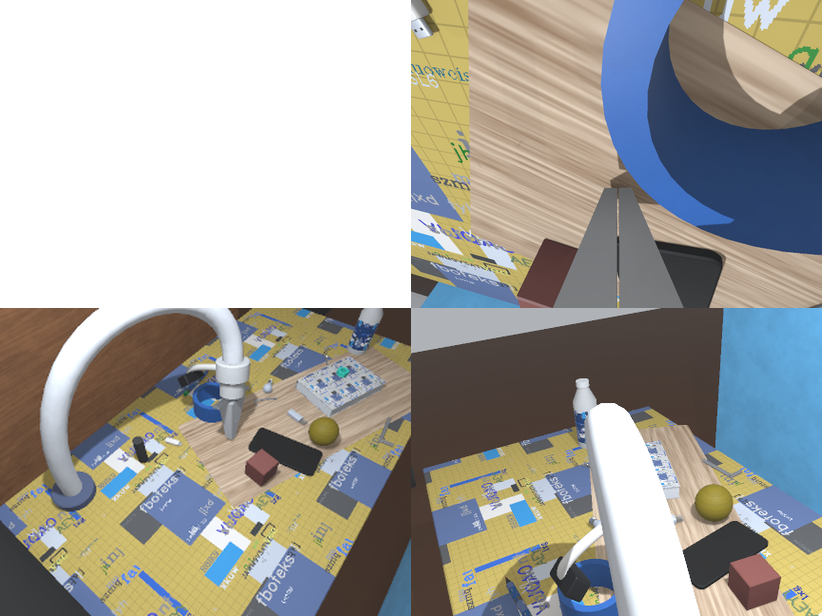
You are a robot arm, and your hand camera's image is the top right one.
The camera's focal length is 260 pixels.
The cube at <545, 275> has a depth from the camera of two hundred three millimetres.
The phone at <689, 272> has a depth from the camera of one hundred eighty-six millimetres.
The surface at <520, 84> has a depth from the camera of one hundred twenty-one millimetres.
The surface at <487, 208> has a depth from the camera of two hundred thirteen millimetres.
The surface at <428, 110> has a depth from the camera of one hundred fifty millimetres.
